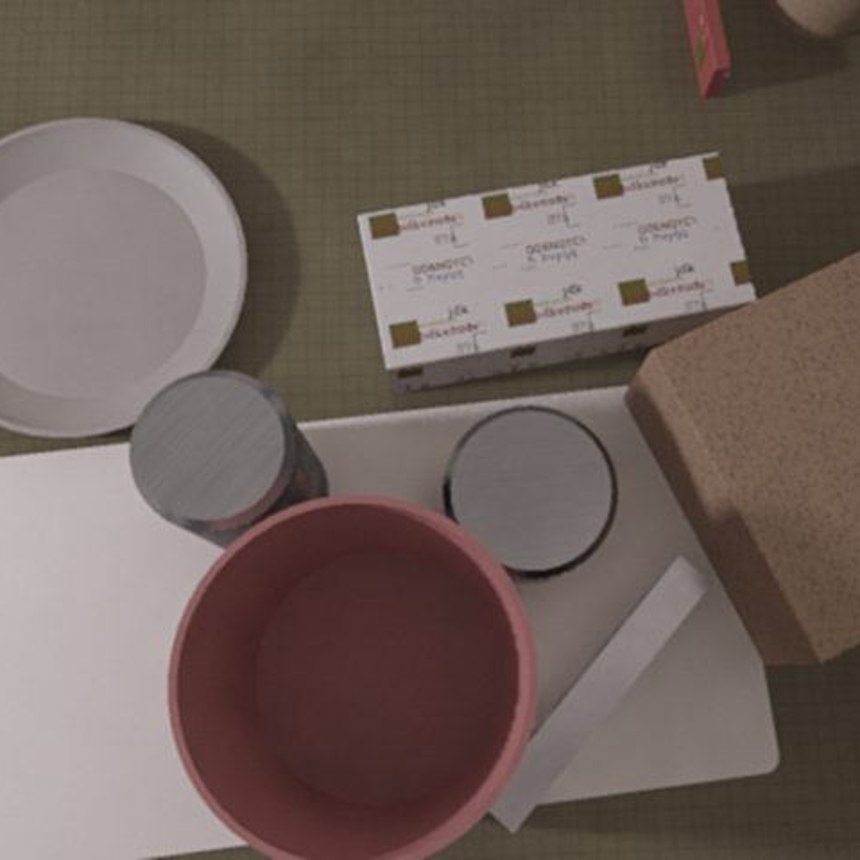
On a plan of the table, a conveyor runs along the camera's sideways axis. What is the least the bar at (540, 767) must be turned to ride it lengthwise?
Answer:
49°
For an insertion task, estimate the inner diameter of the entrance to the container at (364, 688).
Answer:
12.7 centimetres
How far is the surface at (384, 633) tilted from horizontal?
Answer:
0°
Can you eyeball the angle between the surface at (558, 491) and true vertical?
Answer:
90°
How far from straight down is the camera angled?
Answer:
13°
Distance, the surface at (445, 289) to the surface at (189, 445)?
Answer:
15.6 centimetres
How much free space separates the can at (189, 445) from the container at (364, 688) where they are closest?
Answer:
0.8 centimetres
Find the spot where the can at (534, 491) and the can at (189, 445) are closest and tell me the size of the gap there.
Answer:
5.7 centimetres
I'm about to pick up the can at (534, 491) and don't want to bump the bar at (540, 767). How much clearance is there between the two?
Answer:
3.2 centimetres
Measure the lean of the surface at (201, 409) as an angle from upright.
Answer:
90°
